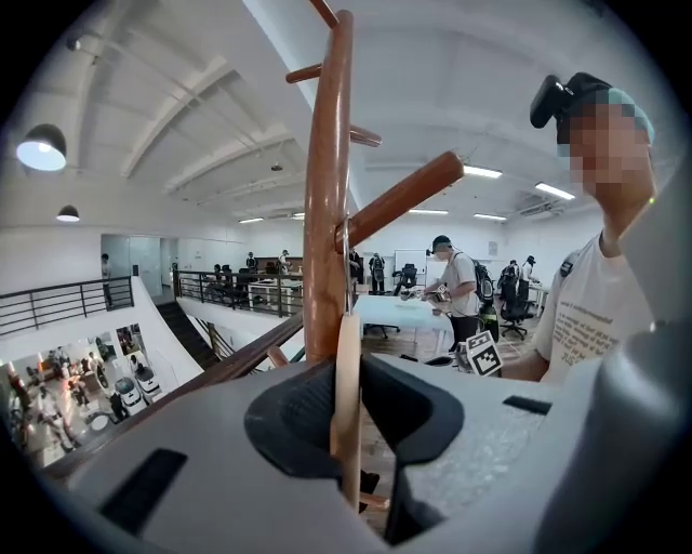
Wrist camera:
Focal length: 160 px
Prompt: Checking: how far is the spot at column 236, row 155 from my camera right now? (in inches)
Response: Along the camera's viewing axis, the spot at column 236, row 155 is 101.3 in out.

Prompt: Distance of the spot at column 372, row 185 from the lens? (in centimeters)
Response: From the lens, the spot at column 372, row 185 is about 420.6 cm away.

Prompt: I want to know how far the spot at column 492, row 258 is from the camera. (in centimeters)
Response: From the lens, the spot at column 492, row 258 is about 513.5 cm away.

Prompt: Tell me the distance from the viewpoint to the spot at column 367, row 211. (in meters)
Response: Along the camera's viewing axis, the spot at column 367, row 211 is 0.099 m out.

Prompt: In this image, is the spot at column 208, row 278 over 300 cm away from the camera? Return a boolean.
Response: true

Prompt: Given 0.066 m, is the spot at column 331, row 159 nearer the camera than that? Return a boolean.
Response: false

